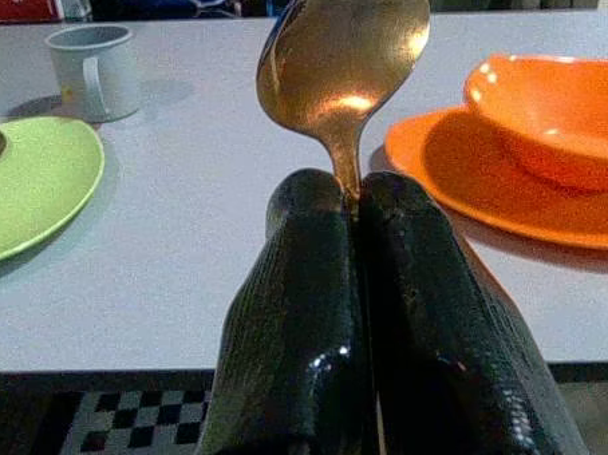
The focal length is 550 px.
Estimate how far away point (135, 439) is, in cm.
72.3
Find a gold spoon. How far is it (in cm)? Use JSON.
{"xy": [348, 40], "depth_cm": 12.1}
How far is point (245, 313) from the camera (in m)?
0.064
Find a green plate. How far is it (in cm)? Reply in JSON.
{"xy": [20, 198], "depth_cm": 38.4}
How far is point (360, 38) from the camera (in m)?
0.121
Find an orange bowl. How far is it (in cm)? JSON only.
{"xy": [595, 125], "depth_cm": 44.4}
